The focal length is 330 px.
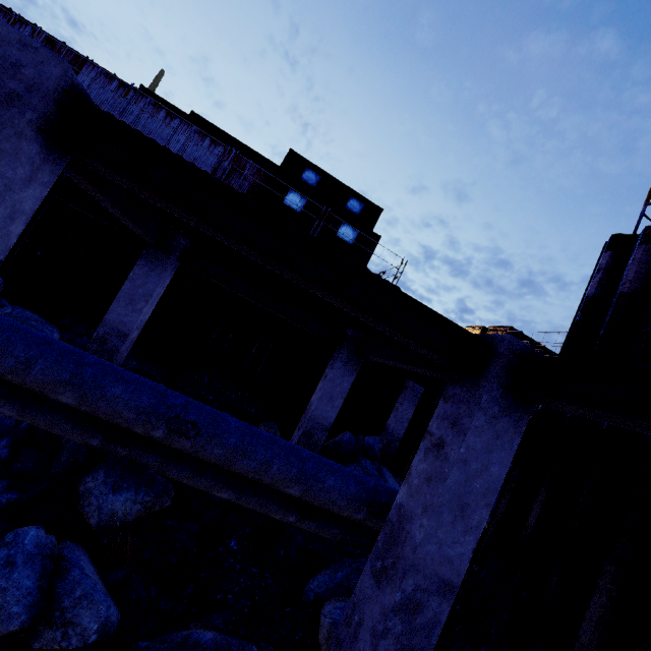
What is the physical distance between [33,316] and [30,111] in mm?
6938

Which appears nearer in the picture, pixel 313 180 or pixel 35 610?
pixel 35 610

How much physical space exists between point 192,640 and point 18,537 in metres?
2.14

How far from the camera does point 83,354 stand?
4.37 m

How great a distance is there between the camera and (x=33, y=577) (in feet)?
10.7

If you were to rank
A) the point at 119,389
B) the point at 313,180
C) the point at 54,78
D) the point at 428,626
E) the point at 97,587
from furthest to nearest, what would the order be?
the point at 313,180 > the point at 119,389 > the point at 97,587 > the point at 428,626 > the point at 54,78

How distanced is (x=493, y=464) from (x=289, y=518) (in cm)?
360

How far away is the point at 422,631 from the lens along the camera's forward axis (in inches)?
120

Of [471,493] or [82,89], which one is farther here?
[471,493]

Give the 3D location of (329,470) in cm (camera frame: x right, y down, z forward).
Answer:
(5, 223, 502)

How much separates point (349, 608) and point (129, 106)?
17.7 m

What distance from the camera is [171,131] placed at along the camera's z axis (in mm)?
13766

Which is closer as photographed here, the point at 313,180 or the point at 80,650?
the point at 80,650

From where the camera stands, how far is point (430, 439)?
361cm

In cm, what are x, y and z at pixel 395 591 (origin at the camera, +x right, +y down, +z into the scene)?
(65, 248, 304)

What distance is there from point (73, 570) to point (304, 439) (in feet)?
16.2

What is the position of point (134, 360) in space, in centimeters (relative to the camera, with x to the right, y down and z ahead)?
(-590, 109, 1007)

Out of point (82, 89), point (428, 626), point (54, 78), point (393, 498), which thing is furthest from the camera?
point (393, 498)

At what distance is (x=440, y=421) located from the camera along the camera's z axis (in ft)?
11.8

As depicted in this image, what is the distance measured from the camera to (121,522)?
480cm

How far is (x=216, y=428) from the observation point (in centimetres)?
457

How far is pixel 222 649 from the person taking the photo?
11.1 ft

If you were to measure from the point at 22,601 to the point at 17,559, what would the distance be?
1.25ft
